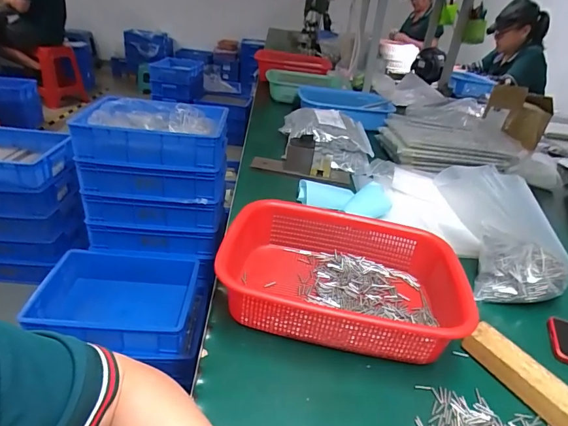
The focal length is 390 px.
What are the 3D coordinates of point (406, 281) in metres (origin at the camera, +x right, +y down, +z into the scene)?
(0.173, 0.098, 0.549)

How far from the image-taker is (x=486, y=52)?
6.161 ft

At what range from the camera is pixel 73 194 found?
1481mm

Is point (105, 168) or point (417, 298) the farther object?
point (105, 168)

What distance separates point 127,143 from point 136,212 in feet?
0.72

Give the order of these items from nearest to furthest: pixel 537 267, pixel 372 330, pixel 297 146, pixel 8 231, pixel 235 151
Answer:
1. pixel 372 330
2. pixel 537 267
3. pixel 297 146
4. pixel 8 231
5. pixel 235 151

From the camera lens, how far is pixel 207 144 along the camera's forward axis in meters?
1.08

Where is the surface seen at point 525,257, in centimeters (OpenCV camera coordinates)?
(33.3, 6.1, 53.6)

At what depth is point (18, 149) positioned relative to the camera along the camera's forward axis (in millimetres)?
1462

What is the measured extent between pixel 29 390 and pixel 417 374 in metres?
0.36

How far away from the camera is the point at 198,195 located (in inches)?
44.84

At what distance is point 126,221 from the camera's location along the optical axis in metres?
1.17

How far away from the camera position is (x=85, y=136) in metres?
1.05

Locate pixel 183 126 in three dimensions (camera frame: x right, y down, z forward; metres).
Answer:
(-0.304, -0.263, 1.177)

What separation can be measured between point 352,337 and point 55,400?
27.3 centimetres

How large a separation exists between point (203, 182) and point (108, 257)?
39.8cm

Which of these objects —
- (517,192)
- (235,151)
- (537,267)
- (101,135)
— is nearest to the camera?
(517,192)

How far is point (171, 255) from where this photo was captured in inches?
48.49

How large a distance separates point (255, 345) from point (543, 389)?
298 millimetres

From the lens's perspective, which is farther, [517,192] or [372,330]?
[517,192]

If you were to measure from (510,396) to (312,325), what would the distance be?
21.9 cm

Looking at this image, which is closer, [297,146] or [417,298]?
[417,298]

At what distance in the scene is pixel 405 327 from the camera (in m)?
0.38
